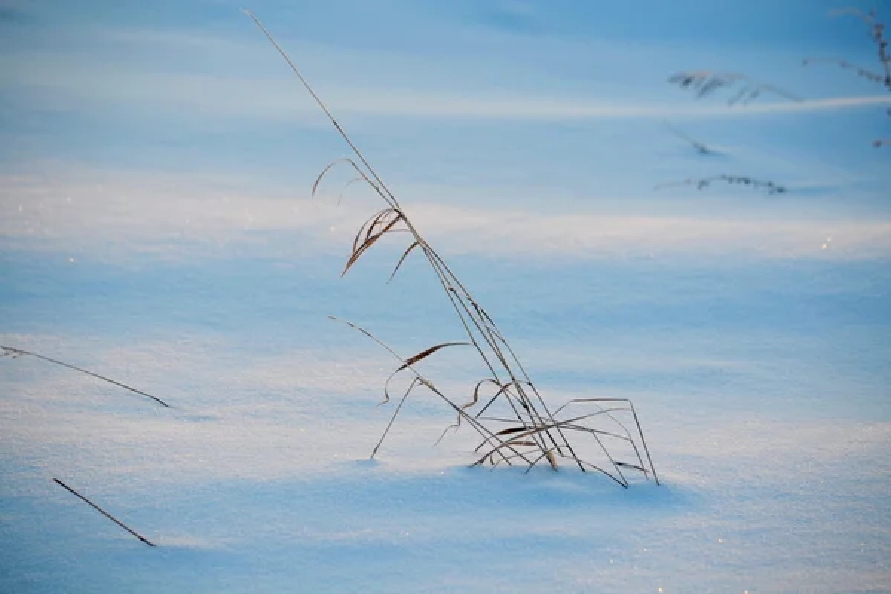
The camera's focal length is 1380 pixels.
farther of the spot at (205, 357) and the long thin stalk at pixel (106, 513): the spot at (205, 357)
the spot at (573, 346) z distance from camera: 1.64 m
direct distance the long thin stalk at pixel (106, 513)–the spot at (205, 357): 0.37 m
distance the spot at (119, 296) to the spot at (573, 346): 0.57 m
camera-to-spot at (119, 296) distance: 1.74 m
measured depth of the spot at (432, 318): 1.72 m
